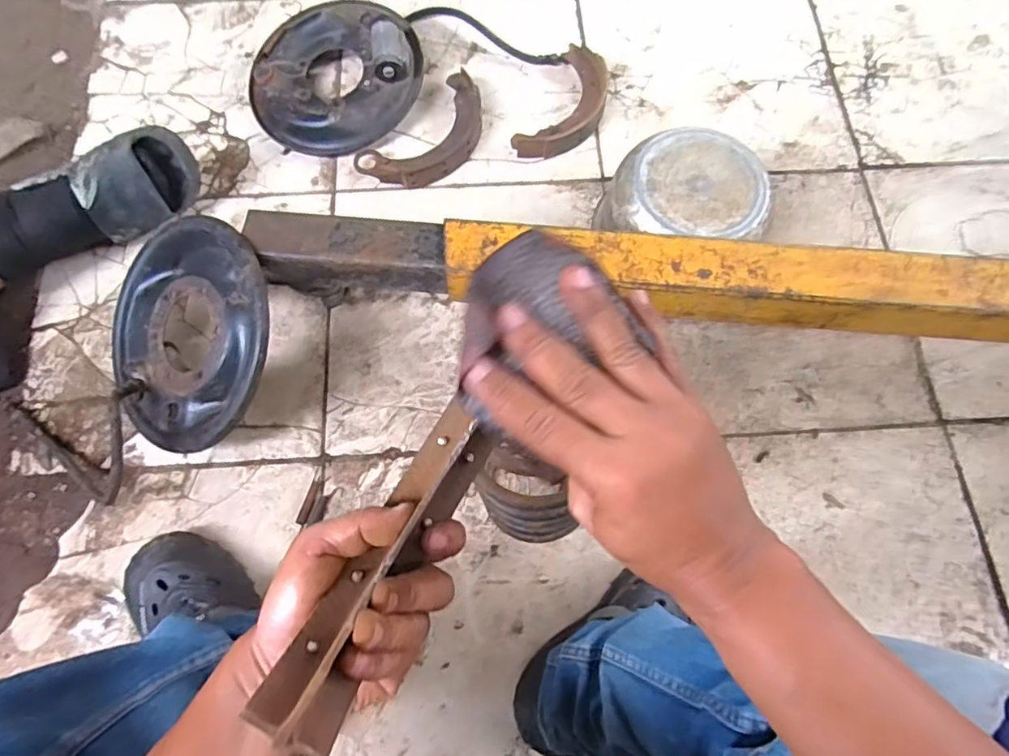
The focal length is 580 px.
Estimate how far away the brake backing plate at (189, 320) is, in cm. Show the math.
Edges: (186, 215), (186, 454)
Actual span across the view ≈ 28.5 cm
Span in the image = 454 - 215 = 239 px
Distance = focal length * actual span / span in the image = 580 * 28.5 / 239 = 69.2 cm
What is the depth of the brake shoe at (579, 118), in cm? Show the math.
Edges: (590, 49), (521, 158)
Actual span across the view ≈ 20.1 cm
Span in the image = sqrt((590 - 521)^2 + (158 - 49)^2) = 129 px
Distance = focal length * actual span / span in the image = 580 * 20.1 / 129 = 90.4 cm
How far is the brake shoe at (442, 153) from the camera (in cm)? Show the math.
Edges: (361, 174), (472, 80)
Actual span across the view ≈ 22.2 cm
Span in the image = sqrt((472 - 361)^2 + (174 - 80)^2) = 145 px
Distance = focal length * actual span / span in the image = 580 * 22.2 / 145 = 88.8 cm
